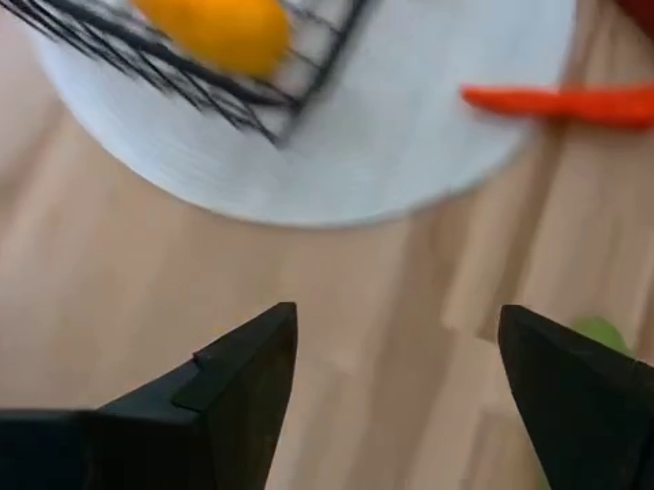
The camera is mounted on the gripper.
The Euclidean distance from the surface at (417, 158) to the surface at (617, 300) measures 16.7 centimetres.
The surface at (617, 300) lies at roughly 28.2 centimetres from the camera.
The distance of the surface at (25, 57) from the surface at (243, 230) is about 17.1 centimetres.
The Euclidean distance from the surface at (32, 85) to the surface at (413, 155) measures 24.1 centimetres.
The surface at (563, 381) has a depth from the camera of 7.5 centimetres.
As far as I can tell, the surface at (32, 85) is 28.6 centimetres from the camera.
